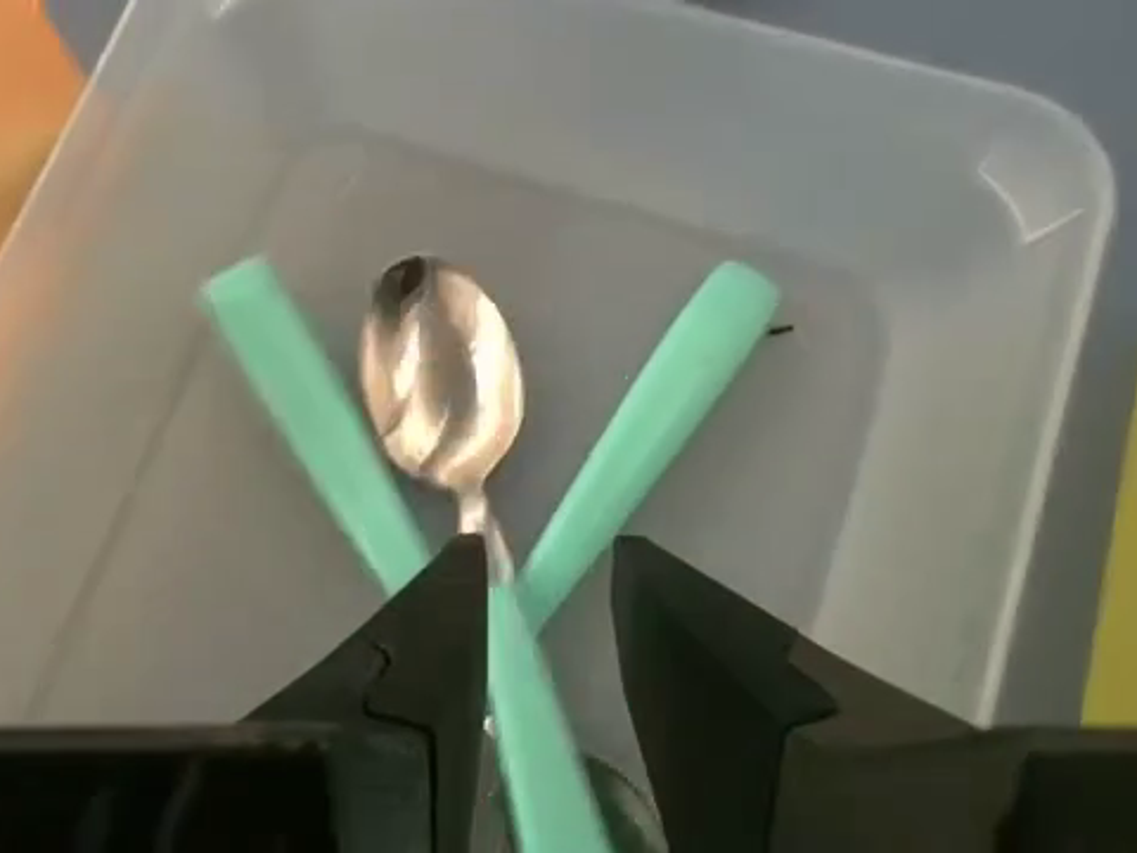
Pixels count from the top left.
the handle located at (716,332) width estimate: 1.6 cm
length of the handle located at (716,332): 9.8 cm
